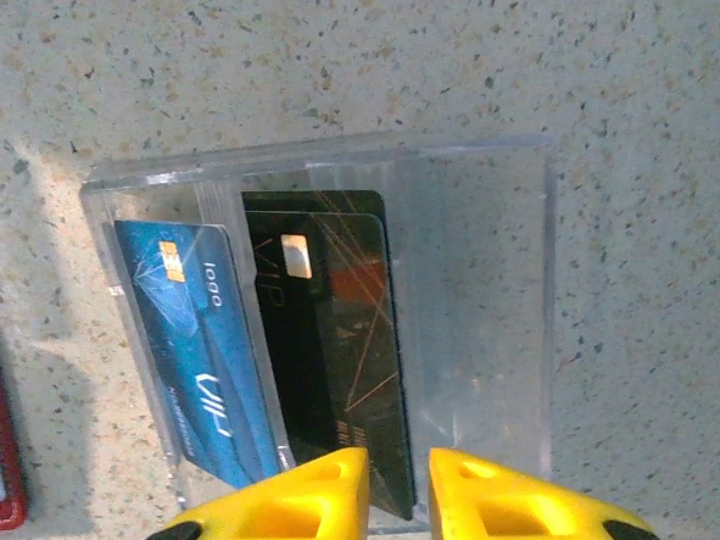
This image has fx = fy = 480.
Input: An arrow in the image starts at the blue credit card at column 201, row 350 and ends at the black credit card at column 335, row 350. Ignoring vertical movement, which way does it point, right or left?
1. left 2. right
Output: 2.
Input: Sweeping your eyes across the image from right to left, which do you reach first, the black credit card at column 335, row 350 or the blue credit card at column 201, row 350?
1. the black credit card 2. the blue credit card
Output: 1.
